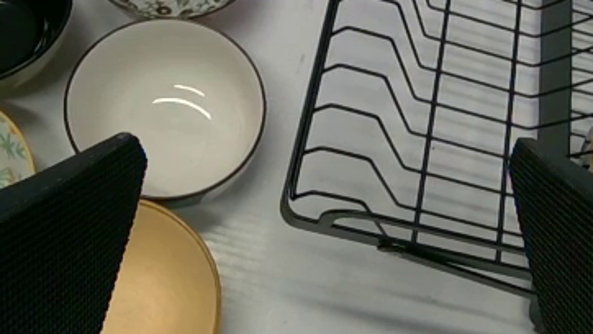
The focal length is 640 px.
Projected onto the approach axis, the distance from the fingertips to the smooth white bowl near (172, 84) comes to 0.179 meters.
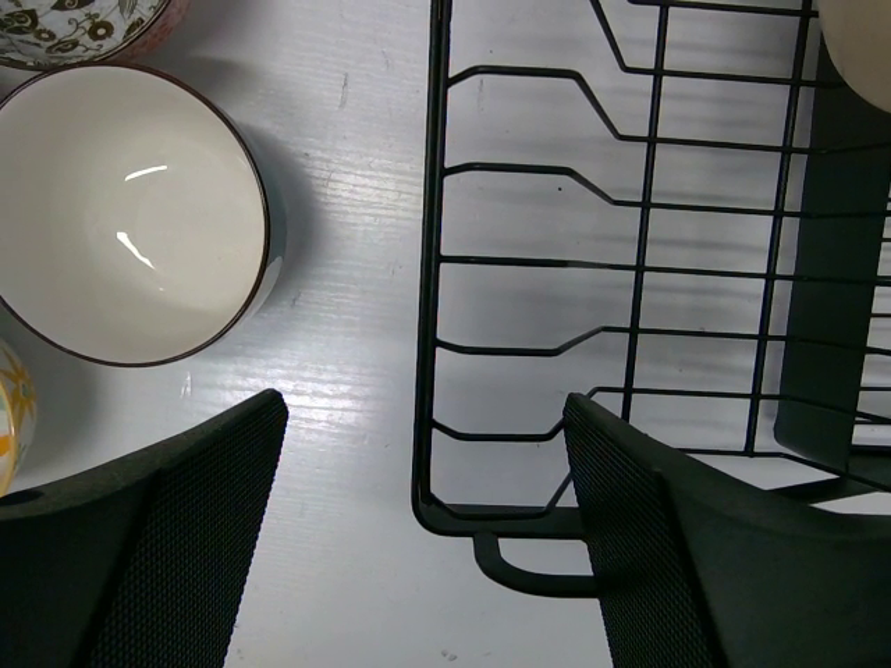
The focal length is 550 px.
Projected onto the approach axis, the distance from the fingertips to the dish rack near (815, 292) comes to 0.104 meters.
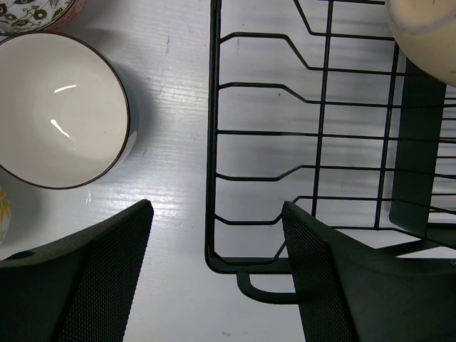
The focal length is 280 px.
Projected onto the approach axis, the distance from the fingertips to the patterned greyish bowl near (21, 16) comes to 0.165 meters.
